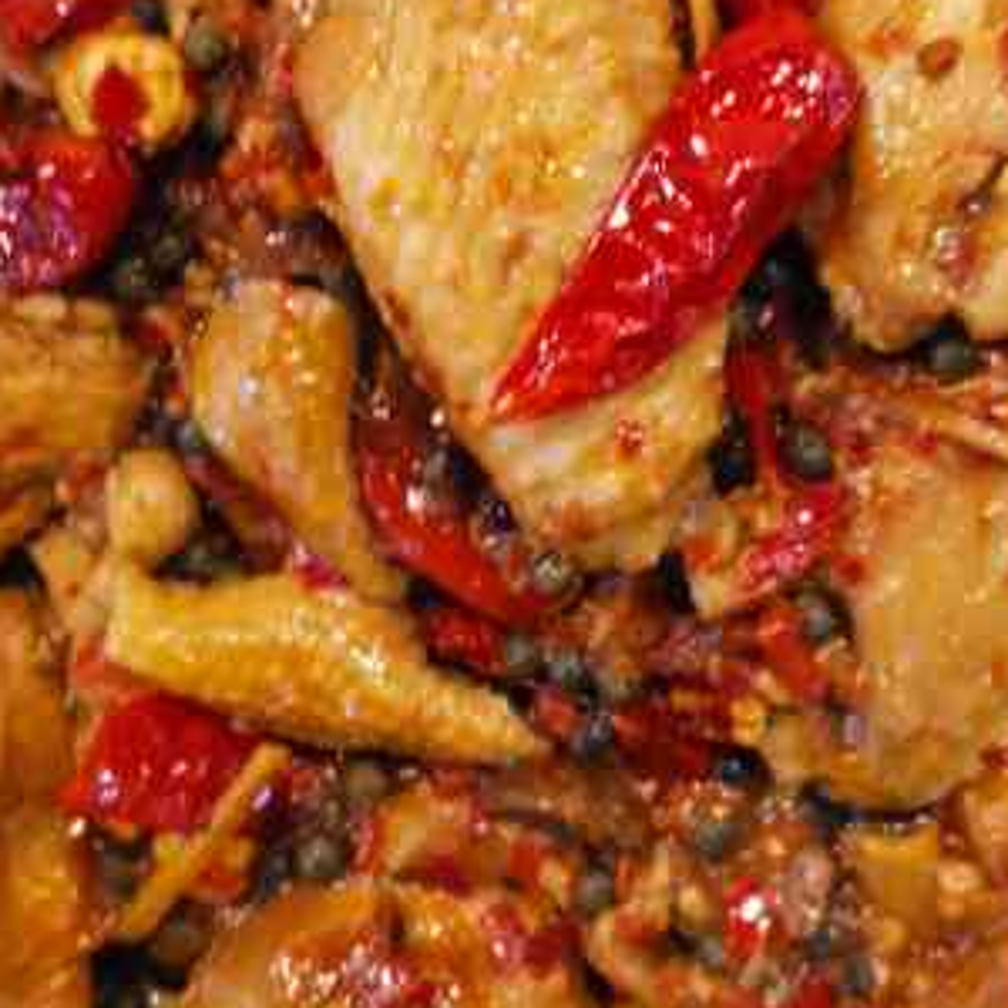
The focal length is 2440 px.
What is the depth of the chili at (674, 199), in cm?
24.6
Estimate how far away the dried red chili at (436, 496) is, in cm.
27.1
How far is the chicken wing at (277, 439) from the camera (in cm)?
27.5
